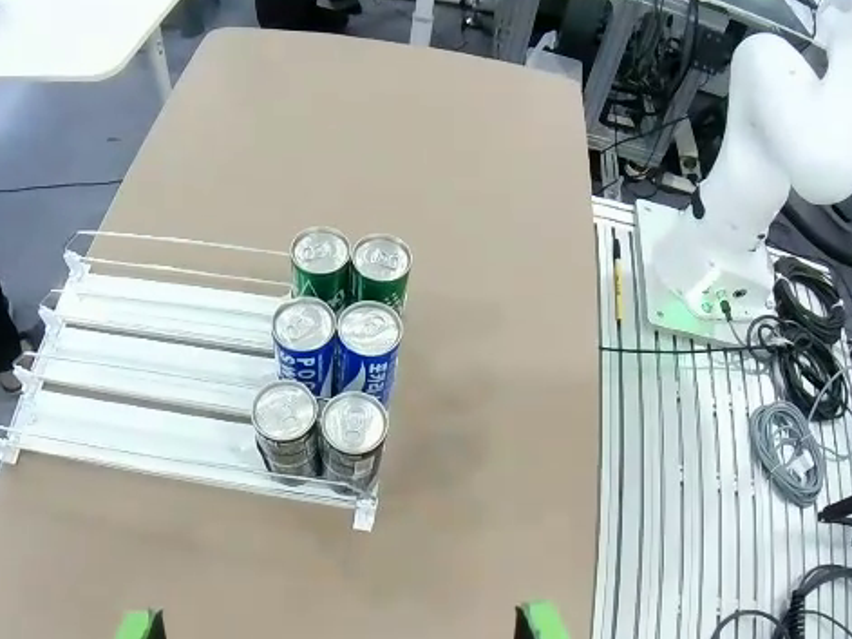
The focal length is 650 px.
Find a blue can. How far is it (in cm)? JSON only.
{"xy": [306, 321], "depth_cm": 51.4}
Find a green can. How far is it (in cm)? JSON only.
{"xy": [382, 257], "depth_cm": 54.4}
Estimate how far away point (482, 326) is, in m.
0.686
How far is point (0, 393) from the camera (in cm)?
162.2
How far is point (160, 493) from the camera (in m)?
0.599
